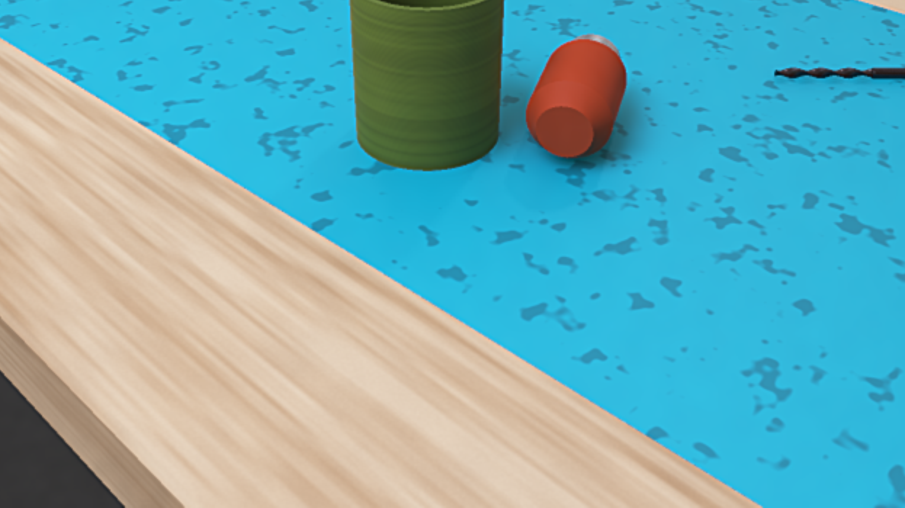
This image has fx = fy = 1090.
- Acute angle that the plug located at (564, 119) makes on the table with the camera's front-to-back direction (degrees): 16
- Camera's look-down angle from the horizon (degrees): 37
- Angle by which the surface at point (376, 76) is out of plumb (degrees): 0
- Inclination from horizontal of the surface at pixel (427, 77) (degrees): 90
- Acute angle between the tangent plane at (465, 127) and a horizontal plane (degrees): 90
